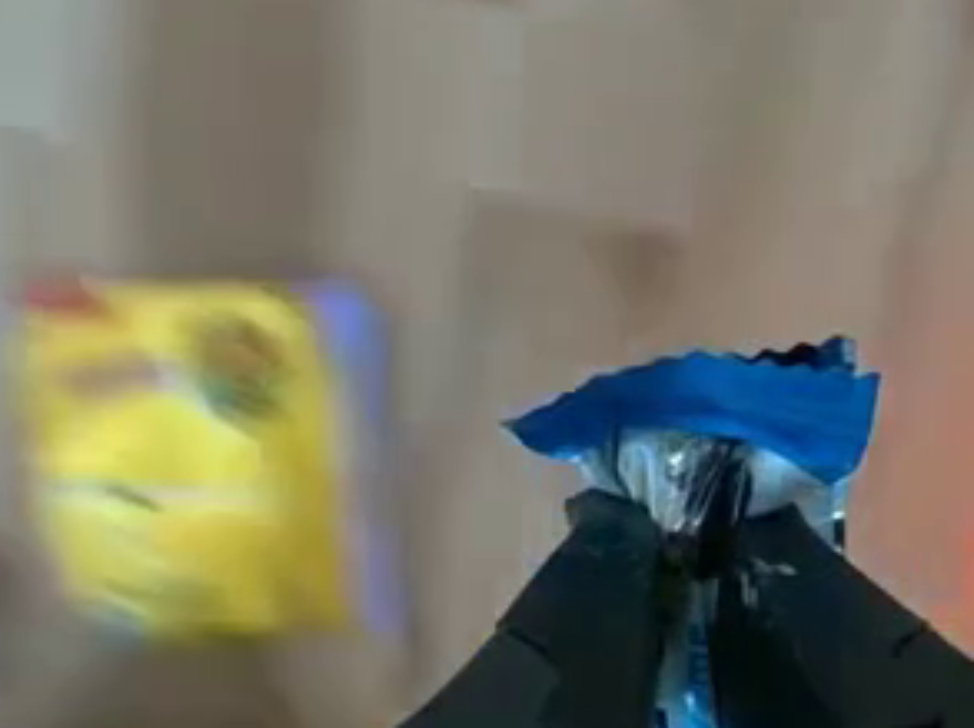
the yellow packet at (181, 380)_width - 7 cm
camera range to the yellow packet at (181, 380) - 23 cm
